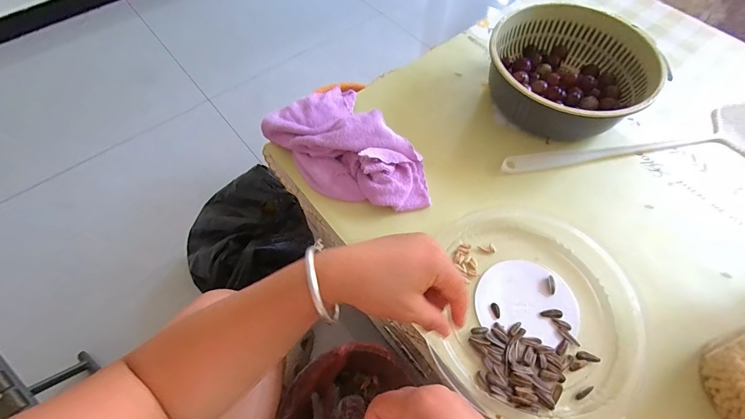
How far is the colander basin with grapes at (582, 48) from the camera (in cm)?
50.6
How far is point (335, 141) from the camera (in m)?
0.425
